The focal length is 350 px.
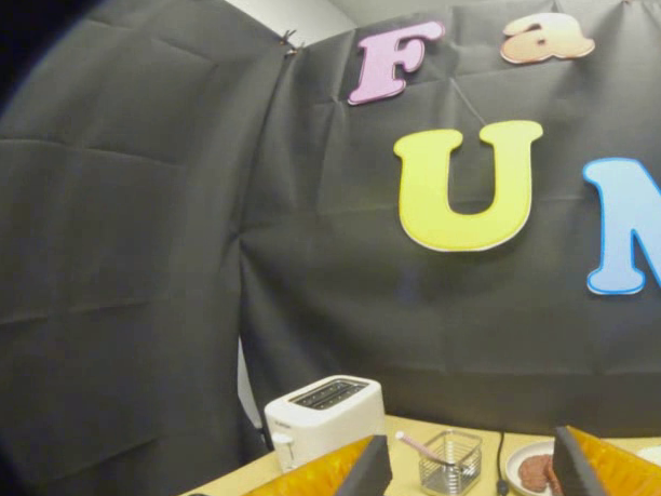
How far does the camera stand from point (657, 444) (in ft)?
1.121

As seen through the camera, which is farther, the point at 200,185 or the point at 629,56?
the point at 200,185

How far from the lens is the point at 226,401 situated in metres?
0.928

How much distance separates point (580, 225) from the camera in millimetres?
567

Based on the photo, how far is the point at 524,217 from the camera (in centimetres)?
64.8

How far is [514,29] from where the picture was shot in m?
0.727

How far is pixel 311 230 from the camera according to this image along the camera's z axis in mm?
987

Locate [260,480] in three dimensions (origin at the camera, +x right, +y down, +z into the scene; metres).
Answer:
(-0.180, 0.461, 0.504)

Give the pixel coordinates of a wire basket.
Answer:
[456, 465]

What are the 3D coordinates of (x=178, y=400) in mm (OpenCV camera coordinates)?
(-472, 440, 830)

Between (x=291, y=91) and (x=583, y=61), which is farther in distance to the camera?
(x=291, y=91)

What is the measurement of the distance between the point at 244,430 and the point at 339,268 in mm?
670

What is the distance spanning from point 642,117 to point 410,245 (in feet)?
2.198

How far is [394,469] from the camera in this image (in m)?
0.529

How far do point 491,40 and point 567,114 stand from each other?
0.383 m

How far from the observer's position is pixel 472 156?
74.6 cm

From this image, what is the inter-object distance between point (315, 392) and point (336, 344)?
0.304 m

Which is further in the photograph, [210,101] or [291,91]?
[291,91]

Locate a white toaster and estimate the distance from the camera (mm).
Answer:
[324, 411], 509 mm
